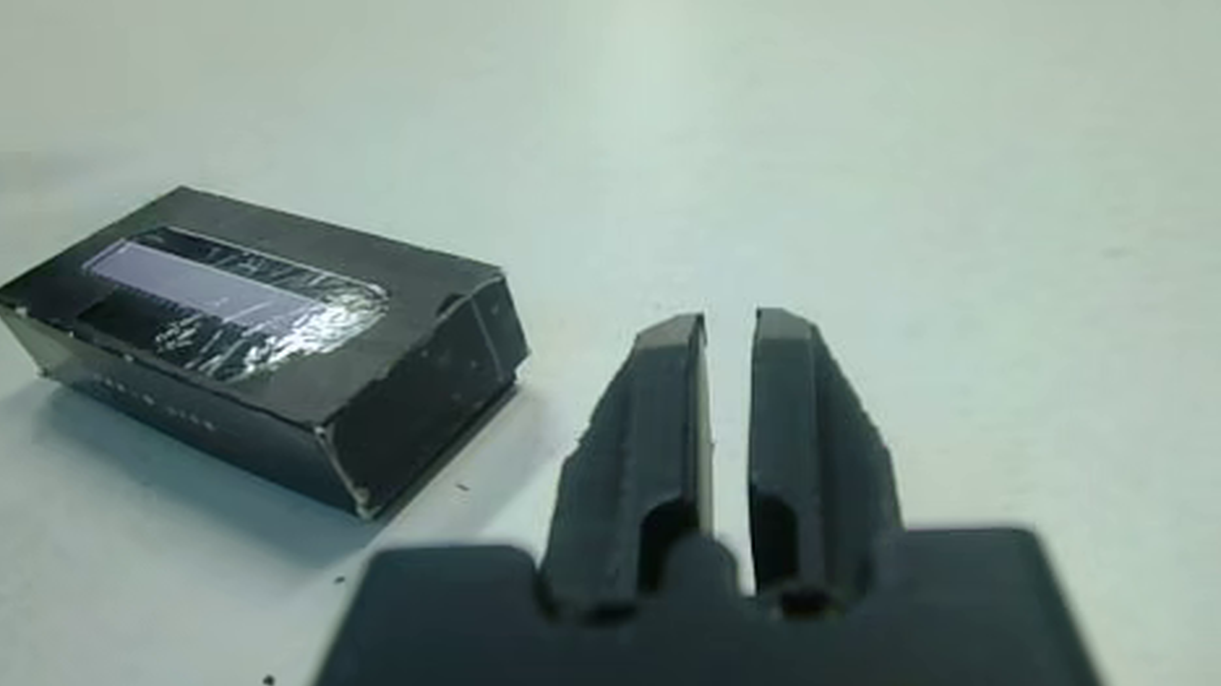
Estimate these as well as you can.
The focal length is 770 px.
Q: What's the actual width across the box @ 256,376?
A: 6.2 cm
